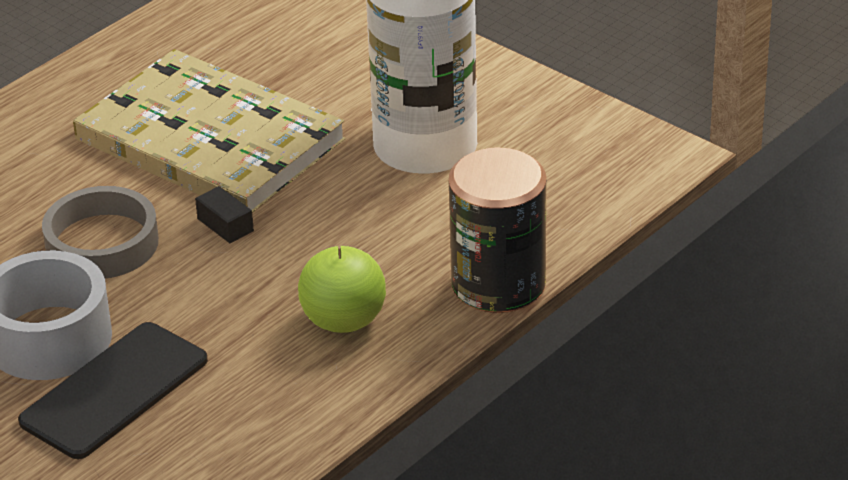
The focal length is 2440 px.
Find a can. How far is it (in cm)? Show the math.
Location: (497, 229)
Edge pixels: (497, 148), (497, 312)
Apparent size = 312 − 148 = 164 px
Real size ≈ 12.6 cm
Depth = focal length × real size / apparent size = 2440 × 12.6 / 164 = 187.5 cm
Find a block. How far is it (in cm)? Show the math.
Location: (224, 214)
Edge pixels: (200, 196), (249, 233)
Apparent size = √((249 − 200)² + (233 − 196)²) = 61 px
Real size ≈ 5.0 cm
Depth = focal length × real size / apparent size = 2440 × 5.0 / 61 = 200.0 cm
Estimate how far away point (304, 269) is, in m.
1.857
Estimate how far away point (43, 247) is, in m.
1.967
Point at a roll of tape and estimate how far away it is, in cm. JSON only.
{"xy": [60, 336], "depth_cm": 181.8}
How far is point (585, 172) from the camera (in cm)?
202.6
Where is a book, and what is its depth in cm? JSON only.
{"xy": [209, 129], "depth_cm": 205.5}
